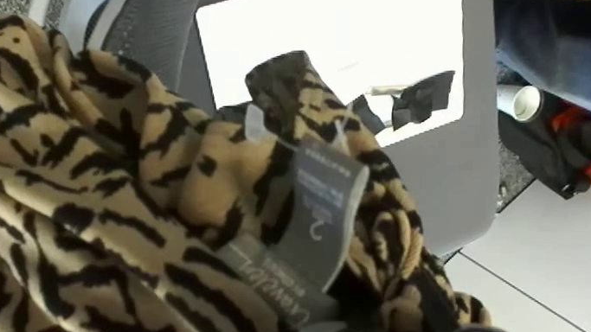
Can you tell how far point column 483, row 328 is from the camera? A rough figure will do. Use a full sentence.
=> The distance between the lens and point column 483, row 328 is 13 centimeters.
Tell me the distance from the viewpoint to point column 125, row 110. A rough figure will do. Use a full sentence.
=> The camera sees point column 125, row 110 at a depth of 18 centimeters.
What depth does the camera see point column 157, row 271 at? A rough figure will do. Use a full sentence.
=> The camera sees point column 157, row 271 at a depth of 15 centimeters.
